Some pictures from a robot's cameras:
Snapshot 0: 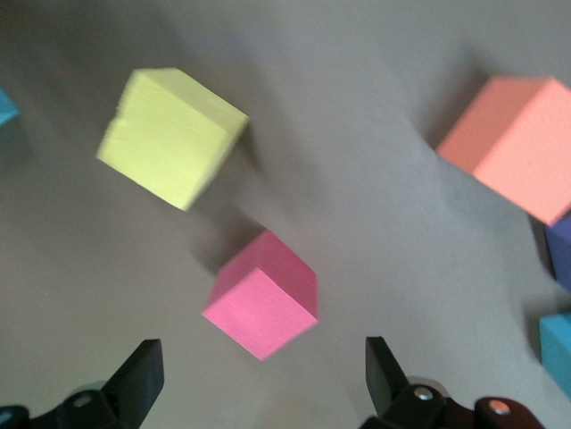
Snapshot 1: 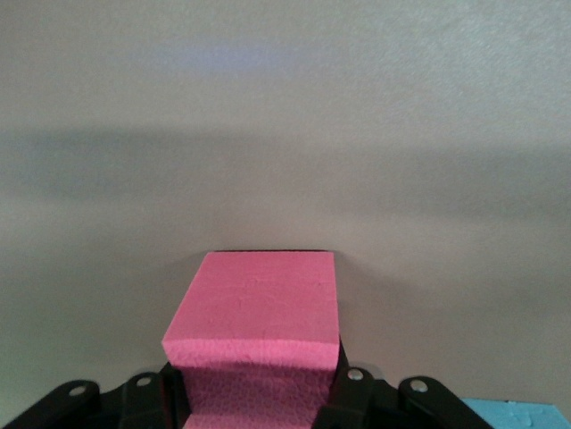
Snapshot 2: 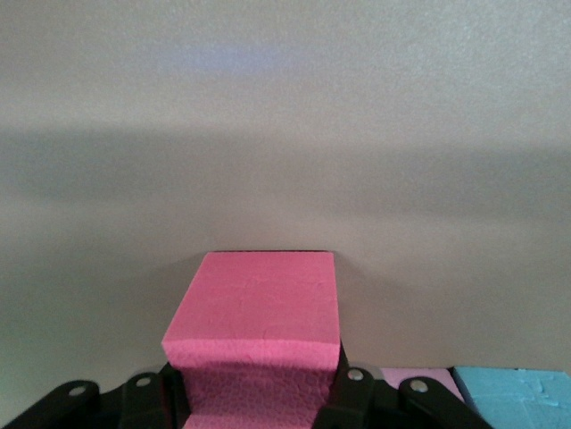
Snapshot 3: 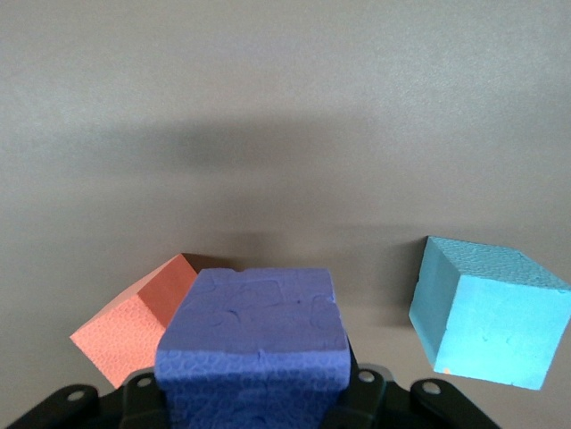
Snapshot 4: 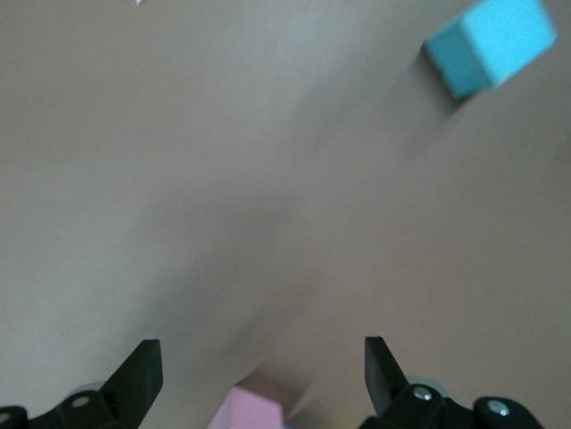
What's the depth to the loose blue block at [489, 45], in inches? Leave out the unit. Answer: 10.6
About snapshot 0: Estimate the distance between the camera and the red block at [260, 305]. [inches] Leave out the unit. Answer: 9.6
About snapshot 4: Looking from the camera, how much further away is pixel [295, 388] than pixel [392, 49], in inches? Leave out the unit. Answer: 2.7
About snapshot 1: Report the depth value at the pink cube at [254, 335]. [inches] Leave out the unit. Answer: 4.4
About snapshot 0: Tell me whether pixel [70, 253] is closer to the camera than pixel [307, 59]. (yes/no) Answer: No
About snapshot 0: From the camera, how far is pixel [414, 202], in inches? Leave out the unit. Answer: 10.5
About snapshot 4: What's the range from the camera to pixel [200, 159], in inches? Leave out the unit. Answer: 12.6
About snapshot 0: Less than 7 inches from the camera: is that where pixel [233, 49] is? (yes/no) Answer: No
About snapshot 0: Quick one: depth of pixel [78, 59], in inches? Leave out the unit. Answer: 9.4
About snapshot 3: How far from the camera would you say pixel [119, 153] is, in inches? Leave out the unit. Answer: 9.1
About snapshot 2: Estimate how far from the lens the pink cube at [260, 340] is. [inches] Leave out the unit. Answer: 4.4
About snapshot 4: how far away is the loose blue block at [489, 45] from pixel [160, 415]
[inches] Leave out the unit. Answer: 18.5
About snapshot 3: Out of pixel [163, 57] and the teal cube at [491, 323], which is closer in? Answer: teal cube at [491, 323]
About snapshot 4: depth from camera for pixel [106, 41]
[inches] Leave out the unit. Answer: 11.4
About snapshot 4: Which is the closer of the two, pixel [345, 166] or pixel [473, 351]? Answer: pixel [345, 166]
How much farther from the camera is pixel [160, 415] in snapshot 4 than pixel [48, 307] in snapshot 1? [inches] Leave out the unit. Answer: 7.2
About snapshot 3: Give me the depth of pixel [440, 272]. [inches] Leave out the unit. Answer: 7.8
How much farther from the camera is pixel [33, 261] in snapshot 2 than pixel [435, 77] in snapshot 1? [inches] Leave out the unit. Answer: 1.4
